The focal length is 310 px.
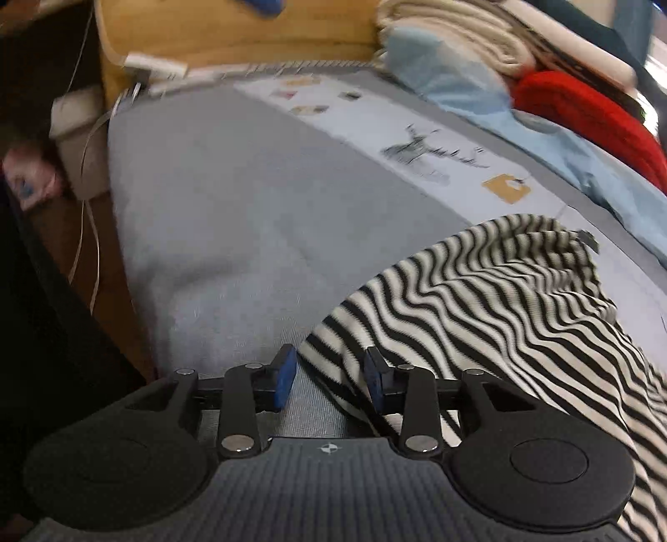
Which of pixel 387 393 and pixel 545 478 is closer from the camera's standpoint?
pixel 545 478

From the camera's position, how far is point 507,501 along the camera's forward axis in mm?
37

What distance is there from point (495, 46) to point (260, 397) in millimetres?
1055

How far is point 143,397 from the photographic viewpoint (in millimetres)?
70

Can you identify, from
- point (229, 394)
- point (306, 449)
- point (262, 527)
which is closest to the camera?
point (262, 527)

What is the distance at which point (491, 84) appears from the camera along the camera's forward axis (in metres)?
0.66

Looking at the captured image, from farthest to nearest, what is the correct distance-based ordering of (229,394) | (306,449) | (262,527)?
(229,394), (306,449), (262,527)

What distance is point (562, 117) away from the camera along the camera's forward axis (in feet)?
1.86

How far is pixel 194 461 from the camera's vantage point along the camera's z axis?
48 mm

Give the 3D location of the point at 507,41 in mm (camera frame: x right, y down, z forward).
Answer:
(513, -722, 610)

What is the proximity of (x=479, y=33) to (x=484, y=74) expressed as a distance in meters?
0.18

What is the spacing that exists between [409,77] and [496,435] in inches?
38.19

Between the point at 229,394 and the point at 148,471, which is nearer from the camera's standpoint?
the point at 148,471

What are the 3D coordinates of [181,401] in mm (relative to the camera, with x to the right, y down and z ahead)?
(-40, 31, 69)

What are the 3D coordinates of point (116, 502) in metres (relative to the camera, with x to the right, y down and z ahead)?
(-0.038, 0.038, 0.032)

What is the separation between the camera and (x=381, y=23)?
808 mm

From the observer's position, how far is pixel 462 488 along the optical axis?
43 millimetres

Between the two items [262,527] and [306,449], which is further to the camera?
[306,449]

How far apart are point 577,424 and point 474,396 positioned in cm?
3.1

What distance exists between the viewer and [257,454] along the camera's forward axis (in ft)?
0.18

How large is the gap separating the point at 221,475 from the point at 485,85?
0.95 m

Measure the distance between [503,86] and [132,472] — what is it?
0.99 metres

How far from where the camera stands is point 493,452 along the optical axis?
0.163 feet
